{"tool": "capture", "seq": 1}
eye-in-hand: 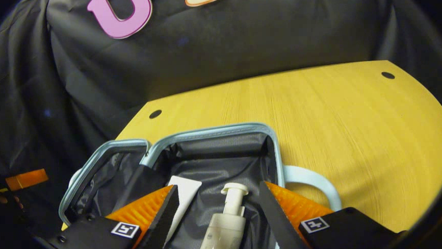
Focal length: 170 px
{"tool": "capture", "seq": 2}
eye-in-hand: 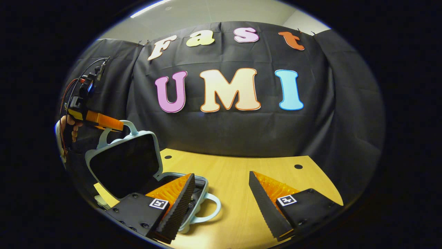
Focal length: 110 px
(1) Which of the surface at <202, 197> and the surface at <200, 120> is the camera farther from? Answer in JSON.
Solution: {"value": "surface at <200, 120>"}
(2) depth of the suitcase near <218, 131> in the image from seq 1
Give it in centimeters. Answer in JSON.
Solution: {"value_cm": 28.1}
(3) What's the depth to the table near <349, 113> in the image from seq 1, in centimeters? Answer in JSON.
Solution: {"value_cm": 30.0}
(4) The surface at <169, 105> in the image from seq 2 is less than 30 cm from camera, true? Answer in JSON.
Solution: {"value": false}
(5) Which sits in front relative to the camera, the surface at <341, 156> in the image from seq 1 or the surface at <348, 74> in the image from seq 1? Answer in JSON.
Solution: {"value": "surface at <341, 156> in the image from seq 1"}
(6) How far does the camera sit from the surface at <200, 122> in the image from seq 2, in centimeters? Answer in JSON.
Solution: {"value_cm": 70.6}
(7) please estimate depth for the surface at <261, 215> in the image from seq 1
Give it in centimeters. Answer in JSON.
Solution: {"value_cm": 17.4}
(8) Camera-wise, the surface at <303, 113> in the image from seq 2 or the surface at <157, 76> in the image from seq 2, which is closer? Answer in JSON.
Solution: {"value": "surface at <303, 113> in the image from seq 2"}
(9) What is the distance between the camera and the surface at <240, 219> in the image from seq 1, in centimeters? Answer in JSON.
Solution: {"value_cm": 16.5}
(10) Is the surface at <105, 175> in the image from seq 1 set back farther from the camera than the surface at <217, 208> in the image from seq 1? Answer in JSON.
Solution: {"value": true}
